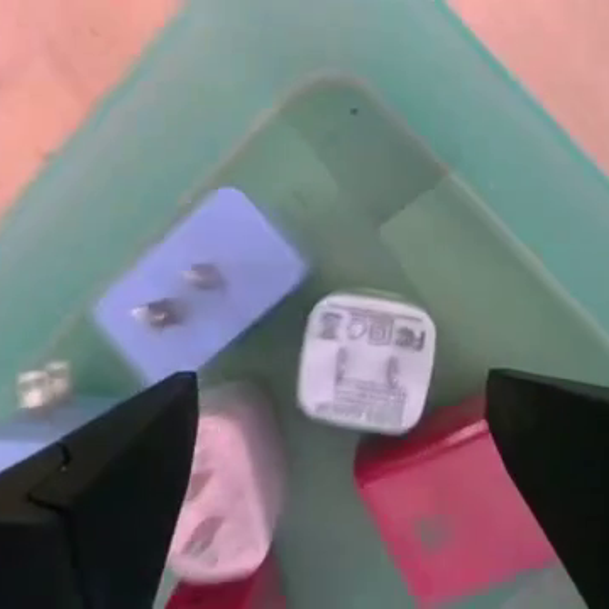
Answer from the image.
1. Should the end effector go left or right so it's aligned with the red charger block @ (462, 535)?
right
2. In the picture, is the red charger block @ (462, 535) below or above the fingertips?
below
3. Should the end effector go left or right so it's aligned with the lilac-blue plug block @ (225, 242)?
left
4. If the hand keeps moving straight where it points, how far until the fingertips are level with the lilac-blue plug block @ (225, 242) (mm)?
22
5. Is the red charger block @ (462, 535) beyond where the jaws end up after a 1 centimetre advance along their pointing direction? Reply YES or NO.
YES
